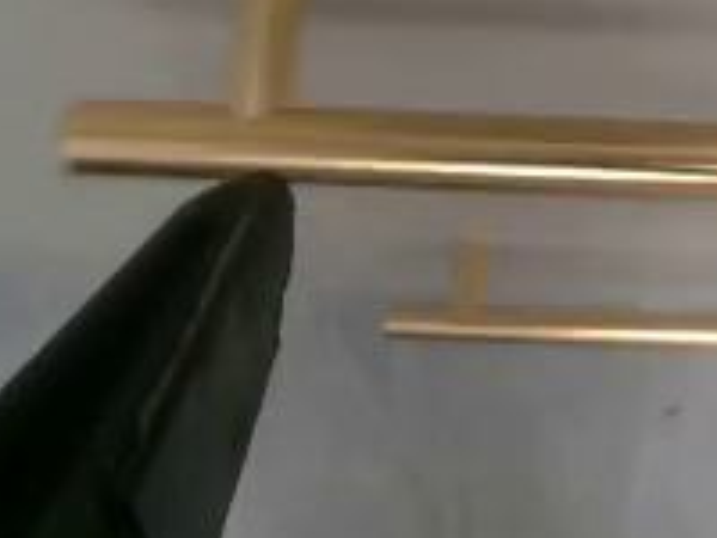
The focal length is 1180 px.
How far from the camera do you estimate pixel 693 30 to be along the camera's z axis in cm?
19.8

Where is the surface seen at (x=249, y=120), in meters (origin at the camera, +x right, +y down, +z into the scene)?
(-0.015, -0.022, 0.182)

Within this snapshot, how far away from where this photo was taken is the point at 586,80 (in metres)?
0.226

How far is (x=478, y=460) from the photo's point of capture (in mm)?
581

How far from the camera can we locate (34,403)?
9.7 cm

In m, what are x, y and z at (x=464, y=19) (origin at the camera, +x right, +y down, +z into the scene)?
(0.019, -0.044, 0.206)

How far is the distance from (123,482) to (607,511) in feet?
1.627

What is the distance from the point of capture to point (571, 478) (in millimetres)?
566

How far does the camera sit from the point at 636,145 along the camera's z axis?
0.549ft

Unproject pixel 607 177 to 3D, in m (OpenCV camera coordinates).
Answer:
(0.037, -0.013, 0.170)

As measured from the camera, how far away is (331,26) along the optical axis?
0.217 metres

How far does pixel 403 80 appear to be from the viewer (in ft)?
0.780

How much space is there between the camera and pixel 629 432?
0.564 m
